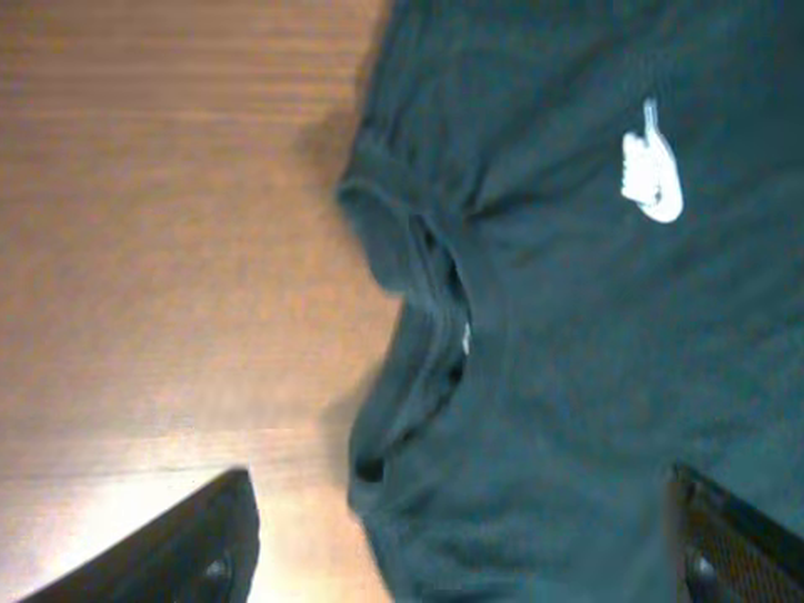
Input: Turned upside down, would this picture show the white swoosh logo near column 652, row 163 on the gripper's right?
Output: No
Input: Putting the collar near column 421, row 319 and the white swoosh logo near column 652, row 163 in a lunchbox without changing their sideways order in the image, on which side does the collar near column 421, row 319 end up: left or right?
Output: Left
